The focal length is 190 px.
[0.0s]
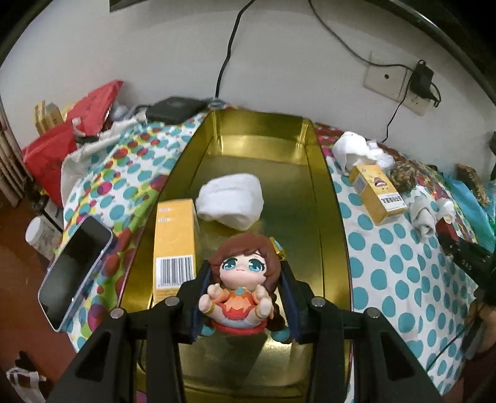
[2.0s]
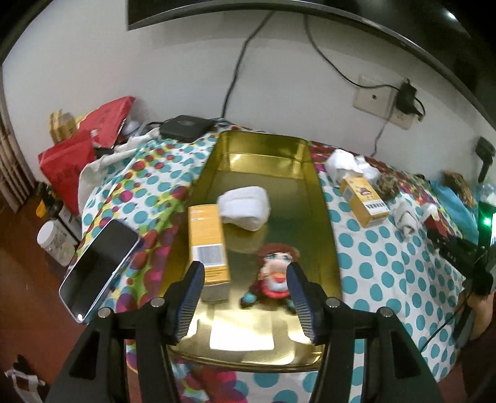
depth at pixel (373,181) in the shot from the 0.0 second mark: 214 millimetres
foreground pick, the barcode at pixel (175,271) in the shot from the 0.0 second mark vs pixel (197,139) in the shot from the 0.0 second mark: the barcode at pixel (175,271) in the shot from the 0.0 second mark
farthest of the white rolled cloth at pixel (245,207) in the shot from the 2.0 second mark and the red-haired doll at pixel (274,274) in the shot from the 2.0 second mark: the white rolled cloth
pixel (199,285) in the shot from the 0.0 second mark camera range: 90 millimetres
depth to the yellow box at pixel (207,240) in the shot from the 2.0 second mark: 168 millimetres
